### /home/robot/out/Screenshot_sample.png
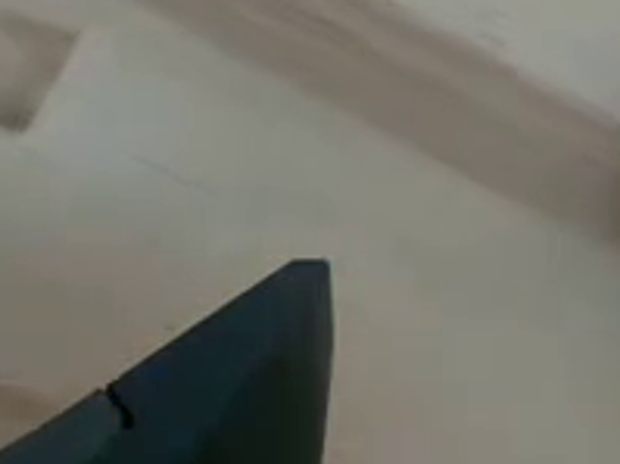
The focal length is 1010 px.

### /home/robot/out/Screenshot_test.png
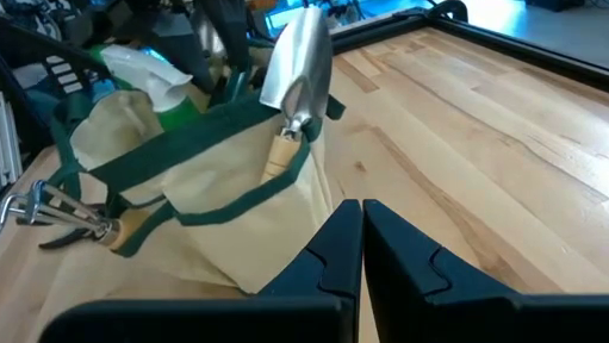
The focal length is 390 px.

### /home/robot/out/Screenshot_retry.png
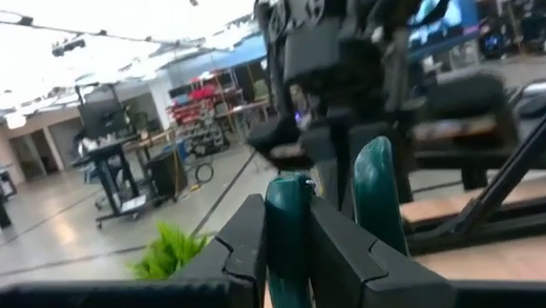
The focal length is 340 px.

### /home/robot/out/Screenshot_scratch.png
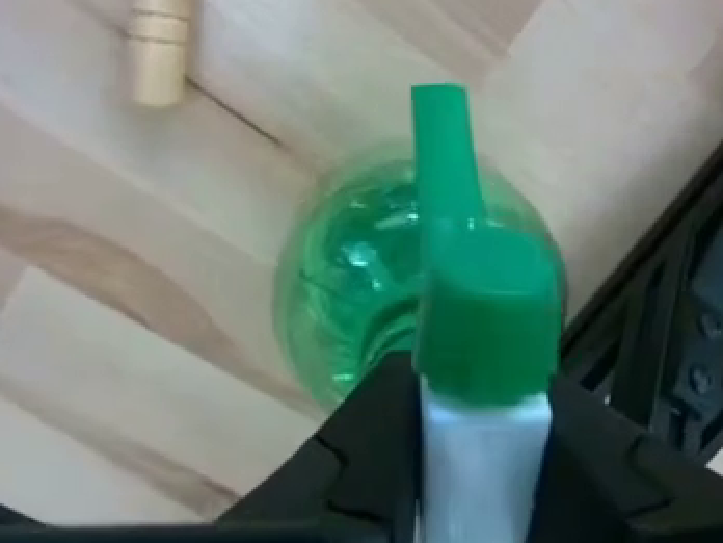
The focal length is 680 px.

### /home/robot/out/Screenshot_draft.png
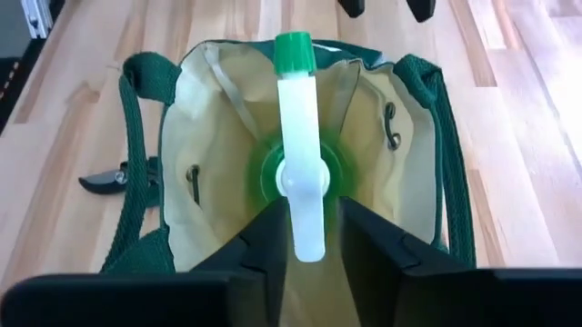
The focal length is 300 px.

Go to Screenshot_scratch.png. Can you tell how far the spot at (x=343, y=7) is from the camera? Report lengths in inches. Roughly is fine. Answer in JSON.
{"value_in": 8}
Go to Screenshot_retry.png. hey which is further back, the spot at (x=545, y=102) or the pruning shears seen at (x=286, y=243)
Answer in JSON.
{"value": "spot at (x=545, y=102)"}
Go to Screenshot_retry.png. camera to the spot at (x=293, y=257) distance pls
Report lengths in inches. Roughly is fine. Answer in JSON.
{"value_in": 4}
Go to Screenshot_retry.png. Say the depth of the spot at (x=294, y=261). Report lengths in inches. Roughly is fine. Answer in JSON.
{"value_in": 4}
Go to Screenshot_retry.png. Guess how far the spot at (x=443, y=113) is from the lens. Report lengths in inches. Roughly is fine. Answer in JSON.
{"value_in": 9}
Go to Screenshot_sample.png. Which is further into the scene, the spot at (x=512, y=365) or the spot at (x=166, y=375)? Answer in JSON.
{"value": "spot at (x=512, y=365)"}
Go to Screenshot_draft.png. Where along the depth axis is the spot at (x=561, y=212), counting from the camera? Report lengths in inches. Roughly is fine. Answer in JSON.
{"value_in": 10}
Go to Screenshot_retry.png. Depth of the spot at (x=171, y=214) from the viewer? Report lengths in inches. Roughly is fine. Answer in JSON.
{"value_in": 146}
